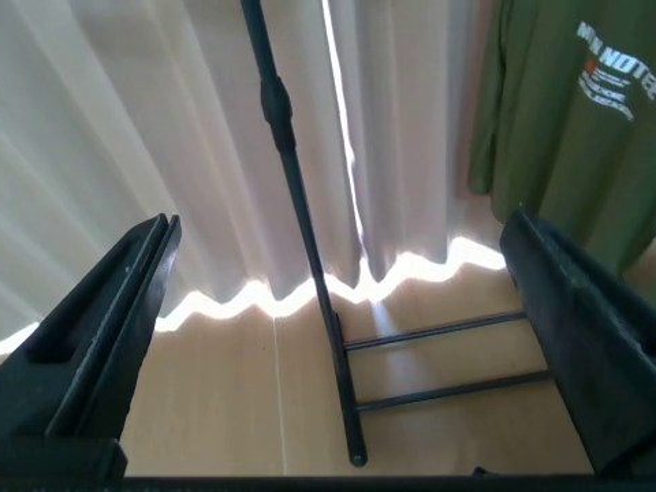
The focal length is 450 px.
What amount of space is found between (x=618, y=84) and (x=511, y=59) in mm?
184

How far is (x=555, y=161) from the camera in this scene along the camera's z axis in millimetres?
639

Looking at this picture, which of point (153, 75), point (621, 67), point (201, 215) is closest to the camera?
point (621, 67)

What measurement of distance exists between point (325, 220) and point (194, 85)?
0.381m

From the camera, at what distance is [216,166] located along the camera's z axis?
779mm

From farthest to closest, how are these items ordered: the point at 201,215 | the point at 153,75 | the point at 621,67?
the point at 201,215 > the point at 153,75 > the point at 621,67

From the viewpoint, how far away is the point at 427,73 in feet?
2.310

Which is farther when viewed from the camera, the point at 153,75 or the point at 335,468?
the point at 335,468

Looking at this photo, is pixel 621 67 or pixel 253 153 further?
pixel 253 153

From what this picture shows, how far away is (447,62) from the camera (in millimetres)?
689

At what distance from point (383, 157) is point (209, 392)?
0.673m

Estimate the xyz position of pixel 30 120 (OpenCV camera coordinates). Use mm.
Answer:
(-470, -198, 670)

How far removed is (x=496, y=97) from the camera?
2.226 ft

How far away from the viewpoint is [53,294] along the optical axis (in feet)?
3.391

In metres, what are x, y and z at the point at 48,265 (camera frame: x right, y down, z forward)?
(-0.619, 0.044, 0.944)

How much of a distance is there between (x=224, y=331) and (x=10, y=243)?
0.517 metres

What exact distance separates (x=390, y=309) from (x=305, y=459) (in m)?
0.399

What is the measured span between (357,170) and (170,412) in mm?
710

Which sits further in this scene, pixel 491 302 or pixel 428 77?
pixel 491 302

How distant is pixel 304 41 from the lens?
63.1cm

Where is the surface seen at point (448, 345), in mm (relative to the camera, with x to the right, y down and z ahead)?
(281, 229, 1028)

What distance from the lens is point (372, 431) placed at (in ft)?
3.066

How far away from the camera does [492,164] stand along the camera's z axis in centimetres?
79.7
